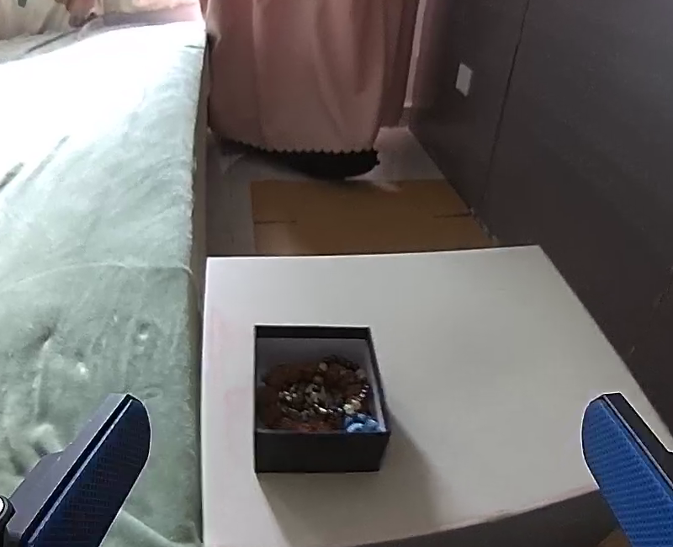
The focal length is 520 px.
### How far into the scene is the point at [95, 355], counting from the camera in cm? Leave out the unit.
47.0

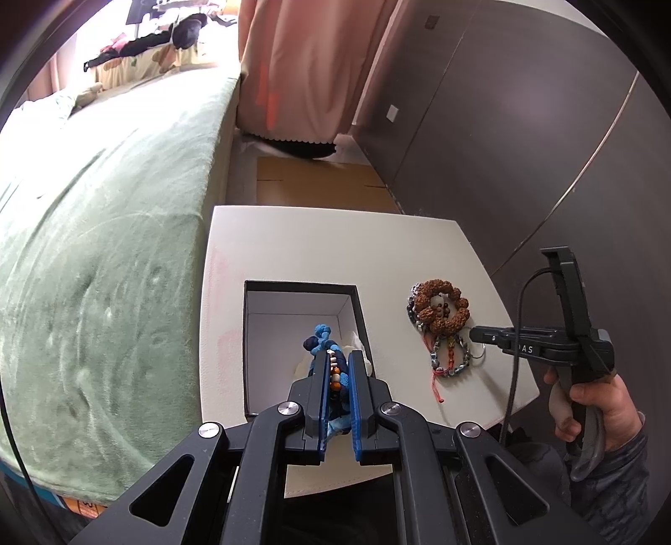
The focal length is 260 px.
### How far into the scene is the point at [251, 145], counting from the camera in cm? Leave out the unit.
126.0

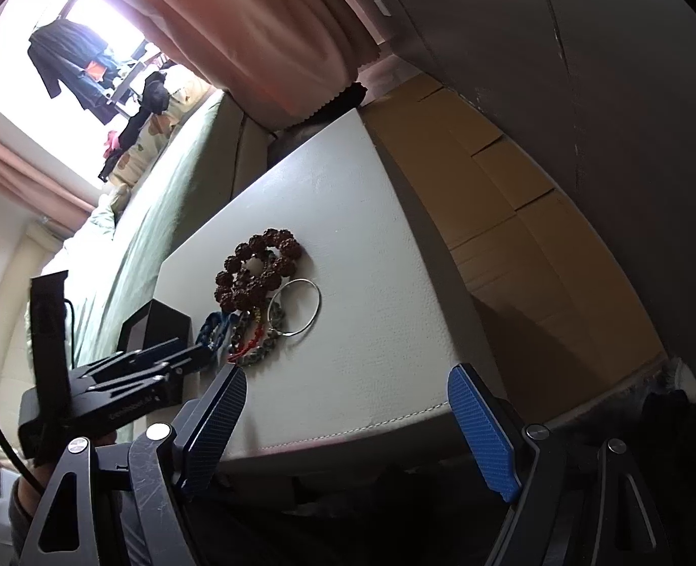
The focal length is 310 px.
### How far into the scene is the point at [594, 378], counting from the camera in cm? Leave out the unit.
40.9

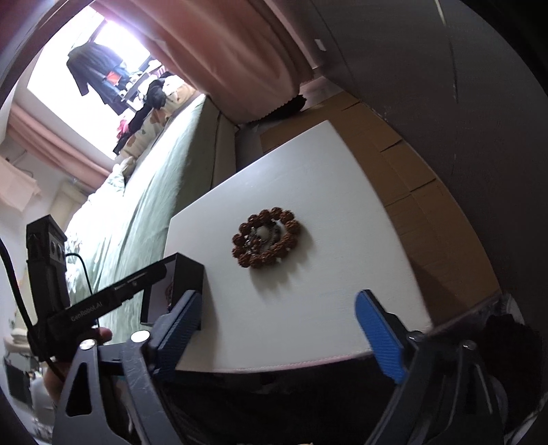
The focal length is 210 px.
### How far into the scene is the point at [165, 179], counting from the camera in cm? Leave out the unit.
71.3

